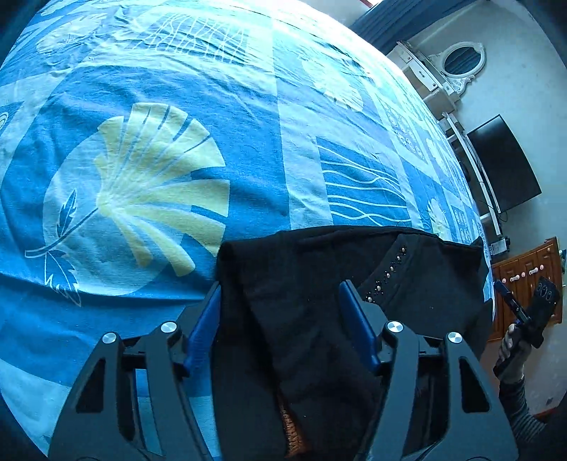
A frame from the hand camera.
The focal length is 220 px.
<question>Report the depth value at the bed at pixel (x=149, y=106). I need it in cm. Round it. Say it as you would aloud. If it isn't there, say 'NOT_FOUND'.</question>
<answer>Twelve centimetres</answer>
